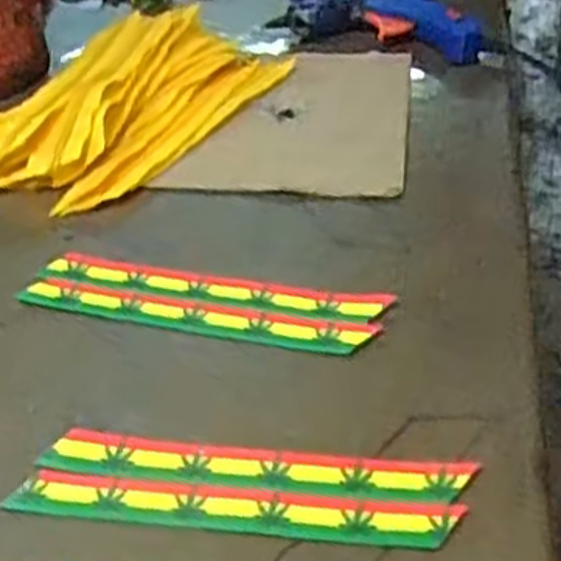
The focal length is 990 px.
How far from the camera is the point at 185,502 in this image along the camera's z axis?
1.308 feet

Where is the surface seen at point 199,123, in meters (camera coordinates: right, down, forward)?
(-0.049, -0.095, 0.598)

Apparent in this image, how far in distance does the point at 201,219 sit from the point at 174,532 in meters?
0.202

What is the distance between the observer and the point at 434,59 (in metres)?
0.659

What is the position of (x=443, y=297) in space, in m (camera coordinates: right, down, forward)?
(0.078, 0.008, 0.487)

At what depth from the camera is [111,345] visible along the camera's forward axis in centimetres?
46.9

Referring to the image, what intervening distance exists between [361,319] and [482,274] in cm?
6.9

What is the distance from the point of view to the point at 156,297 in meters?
0.487

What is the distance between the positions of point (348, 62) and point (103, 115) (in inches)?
6.81

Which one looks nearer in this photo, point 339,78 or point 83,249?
point 83,249

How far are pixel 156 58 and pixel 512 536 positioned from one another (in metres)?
0.387

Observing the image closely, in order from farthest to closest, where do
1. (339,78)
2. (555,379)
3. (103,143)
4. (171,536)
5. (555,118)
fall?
(555,379), (555,118), (339,78), (103,143), (171,536)

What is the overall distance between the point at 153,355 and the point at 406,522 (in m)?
0.143

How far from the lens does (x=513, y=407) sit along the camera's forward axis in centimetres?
43.4

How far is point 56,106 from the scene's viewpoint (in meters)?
0.587

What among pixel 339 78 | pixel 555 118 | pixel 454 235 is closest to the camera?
pixel 454 235

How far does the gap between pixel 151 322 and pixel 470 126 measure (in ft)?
0.797

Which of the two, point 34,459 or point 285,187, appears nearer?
point 34,459

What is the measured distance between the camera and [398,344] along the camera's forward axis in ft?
1.549

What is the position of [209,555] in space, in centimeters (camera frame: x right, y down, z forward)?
(-2.7, 10.2, 37.9)

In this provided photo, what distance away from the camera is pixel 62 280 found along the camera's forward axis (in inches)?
19.78

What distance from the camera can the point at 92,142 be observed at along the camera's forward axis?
572mm
